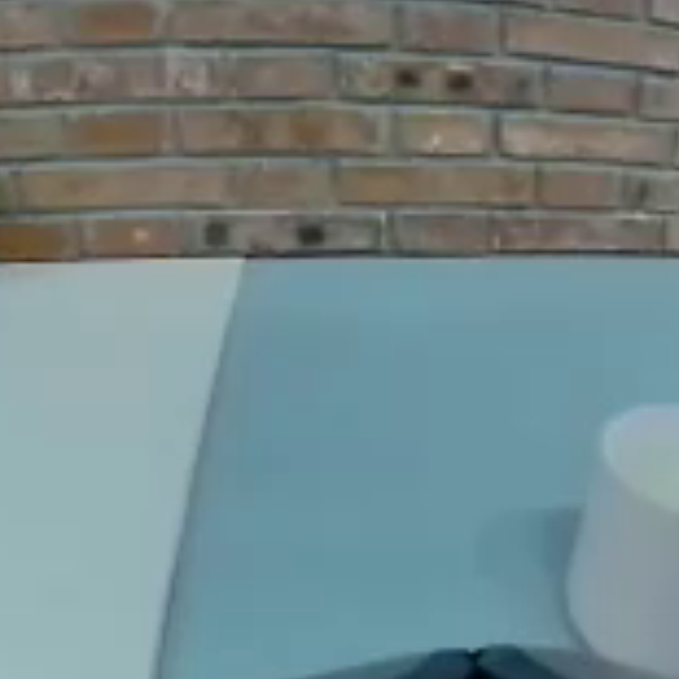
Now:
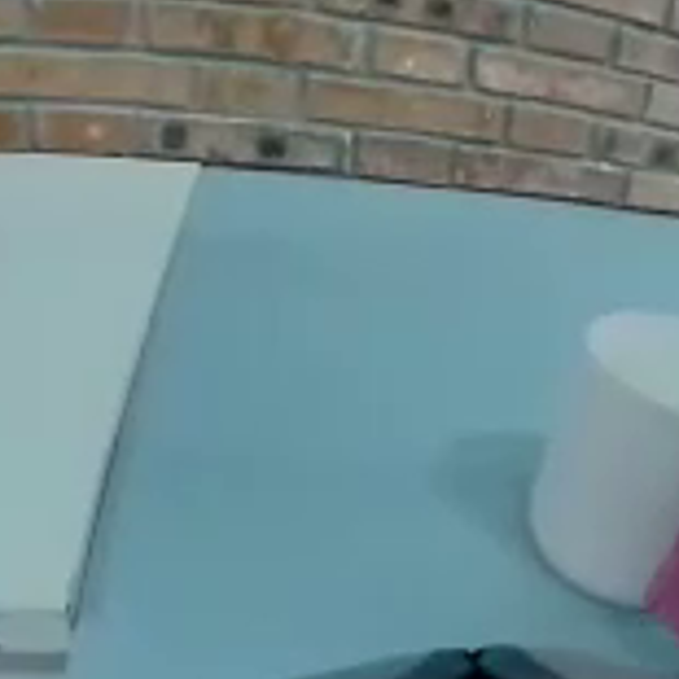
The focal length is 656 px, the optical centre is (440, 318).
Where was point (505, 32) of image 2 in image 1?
[527, 97]
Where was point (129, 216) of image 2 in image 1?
[177, 320]
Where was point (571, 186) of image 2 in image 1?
[608, 239]
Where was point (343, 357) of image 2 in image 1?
[388, 464]
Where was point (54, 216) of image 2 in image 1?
[108, 332]
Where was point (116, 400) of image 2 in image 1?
[175, 532]
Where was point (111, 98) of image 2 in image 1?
[153, 203]
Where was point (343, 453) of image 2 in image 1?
[390, 570]
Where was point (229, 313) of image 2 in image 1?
[278, 425]
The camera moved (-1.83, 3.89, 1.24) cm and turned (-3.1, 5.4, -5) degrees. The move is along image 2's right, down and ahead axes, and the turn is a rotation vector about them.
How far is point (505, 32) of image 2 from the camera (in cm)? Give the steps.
Same point in image 1: (527, 97)
Lens distortion: too large to triangulate
Depth by eye ~ 69.8 cm
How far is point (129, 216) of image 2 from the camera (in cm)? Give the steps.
Same point in image 1: (177, 320)
Lens distortion: too large to triangulate
Depth by eye ~ 50.2 cm
